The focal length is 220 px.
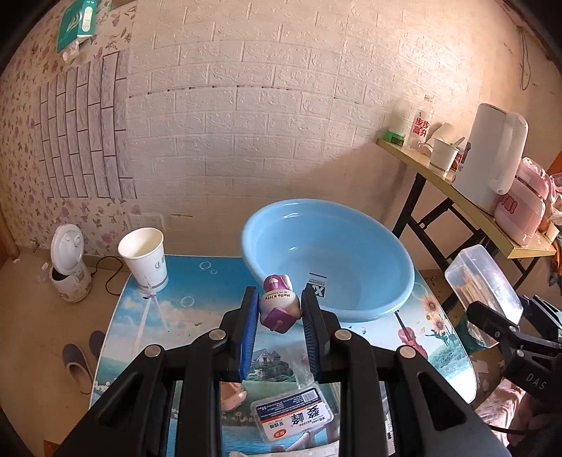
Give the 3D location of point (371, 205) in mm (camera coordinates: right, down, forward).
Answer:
(373, -136, 828)

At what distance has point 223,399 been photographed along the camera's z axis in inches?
6.80

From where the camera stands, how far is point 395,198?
2.664 feet

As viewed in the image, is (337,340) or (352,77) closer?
(337,340)

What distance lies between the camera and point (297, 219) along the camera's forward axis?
15.32 inches

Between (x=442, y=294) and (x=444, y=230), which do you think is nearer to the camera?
(x=444, y=230)

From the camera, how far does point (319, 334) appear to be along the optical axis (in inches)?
3.11

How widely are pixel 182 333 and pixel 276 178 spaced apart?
0.597 m

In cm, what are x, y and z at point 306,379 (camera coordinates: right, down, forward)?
(2.9, 15.6, 20.3)

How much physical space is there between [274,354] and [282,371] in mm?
25

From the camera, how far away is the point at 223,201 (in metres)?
0.769

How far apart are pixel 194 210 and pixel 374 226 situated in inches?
25.84

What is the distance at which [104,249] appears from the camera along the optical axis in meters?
0.851

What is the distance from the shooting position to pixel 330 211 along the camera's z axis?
1.300 ft

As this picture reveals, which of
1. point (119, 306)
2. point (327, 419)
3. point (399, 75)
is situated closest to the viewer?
point (327, 419)

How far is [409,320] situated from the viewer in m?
0.312

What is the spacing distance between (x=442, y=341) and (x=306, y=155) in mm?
654

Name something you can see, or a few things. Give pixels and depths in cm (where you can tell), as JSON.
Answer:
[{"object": "table", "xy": [183, 316], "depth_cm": 27.5}, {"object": "white paper cup", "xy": [145, 258], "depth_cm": 25.1}, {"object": "clear plastic box", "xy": [483, 278]}, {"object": "slipper", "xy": [76, 366]}, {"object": "clear labelled packet", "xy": [293, 418]}, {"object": "small rounded Hello Kitty bottle", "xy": [278, 305], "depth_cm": 10.6}]
